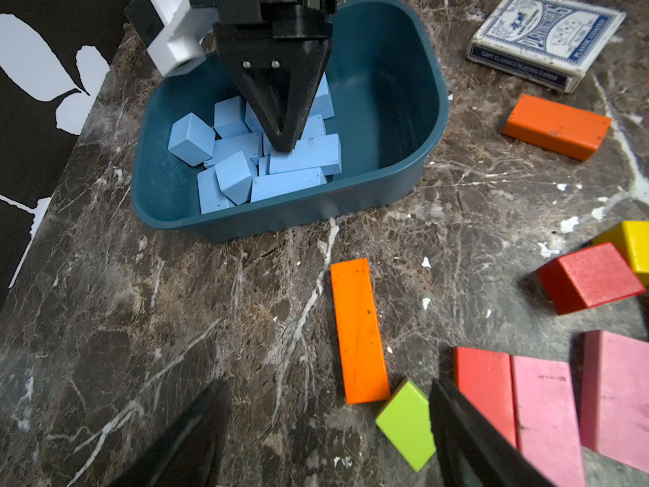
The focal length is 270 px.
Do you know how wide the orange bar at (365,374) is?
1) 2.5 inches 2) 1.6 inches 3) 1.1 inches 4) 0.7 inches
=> 3
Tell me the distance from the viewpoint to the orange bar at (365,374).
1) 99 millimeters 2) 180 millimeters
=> 2
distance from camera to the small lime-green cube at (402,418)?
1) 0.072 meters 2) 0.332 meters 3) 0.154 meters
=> 3
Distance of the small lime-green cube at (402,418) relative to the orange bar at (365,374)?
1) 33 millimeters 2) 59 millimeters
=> 1
